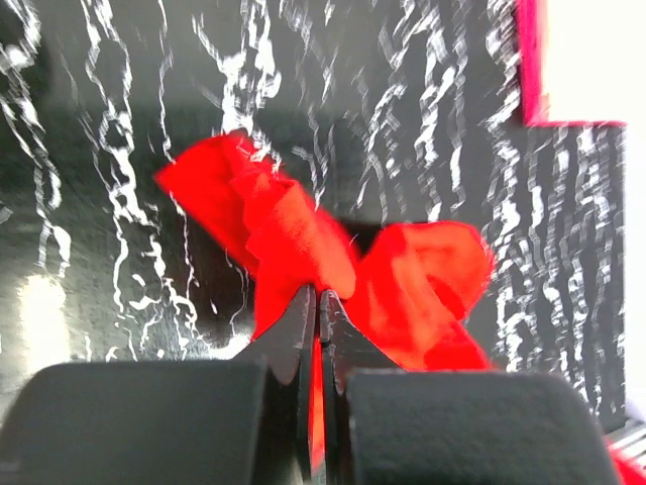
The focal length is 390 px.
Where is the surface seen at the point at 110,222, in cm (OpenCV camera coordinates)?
(-17.6, -1.9, 32.2)

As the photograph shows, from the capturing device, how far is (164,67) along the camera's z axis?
1.088ft

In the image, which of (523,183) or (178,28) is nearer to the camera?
(178,28)

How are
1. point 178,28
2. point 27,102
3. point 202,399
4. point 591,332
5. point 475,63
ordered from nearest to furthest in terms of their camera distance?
1. point 202,399
2. point 27,102
3. point 178,28
4. point 475,63
5. point 591,332

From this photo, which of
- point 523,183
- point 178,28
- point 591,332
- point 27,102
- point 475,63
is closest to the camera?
point 27,102

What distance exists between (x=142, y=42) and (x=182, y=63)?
0.108 ft

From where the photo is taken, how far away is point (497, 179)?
49.8 centimetres

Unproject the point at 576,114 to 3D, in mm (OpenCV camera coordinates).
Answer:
(326, -170, 503)

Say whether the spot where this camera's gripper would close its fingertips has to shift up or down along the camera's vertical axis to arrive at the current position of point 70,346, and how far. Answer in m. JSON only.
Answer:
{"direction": "down", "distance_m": 0.061}

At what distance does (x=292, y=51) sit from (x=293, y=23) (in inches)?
1.03

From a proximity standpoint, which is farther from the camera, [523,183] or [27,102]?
[523,183]

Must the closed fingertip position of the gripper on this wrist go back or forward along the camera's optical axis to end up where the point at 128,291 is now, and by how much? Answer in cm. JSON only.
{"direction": "forward", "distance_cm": 18.2}

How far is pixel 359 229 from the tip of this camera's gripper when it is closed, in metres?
0.276

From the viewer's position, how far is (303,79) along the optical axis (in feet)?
1.258

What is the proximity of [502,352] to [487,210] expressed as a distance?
0.190 m

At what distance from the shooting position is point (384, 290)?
1.099ft

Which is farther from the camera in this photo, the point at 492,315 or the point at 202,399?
the point at 492,315

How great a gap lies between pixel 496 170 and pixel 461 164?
0.189 ft

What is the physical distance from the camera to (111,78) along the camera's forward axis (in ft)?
1.038

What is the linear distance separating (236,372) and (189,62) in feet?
1.208

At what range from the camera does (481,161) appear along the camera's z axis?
1.594ft

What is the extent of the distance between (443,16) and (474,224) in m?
0.246

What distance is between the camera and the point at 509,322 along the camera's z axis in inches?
20.55

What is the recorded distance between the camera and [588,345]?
1.960ft

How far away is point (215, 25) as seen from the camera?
0.347 meters

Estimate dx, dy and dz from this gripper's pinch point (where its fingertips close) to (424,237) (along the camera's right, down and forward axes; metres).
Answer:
(0.097, -0.027, 0.226)

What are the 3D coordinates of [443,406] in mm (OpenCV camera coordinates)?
(9, 13, 31)
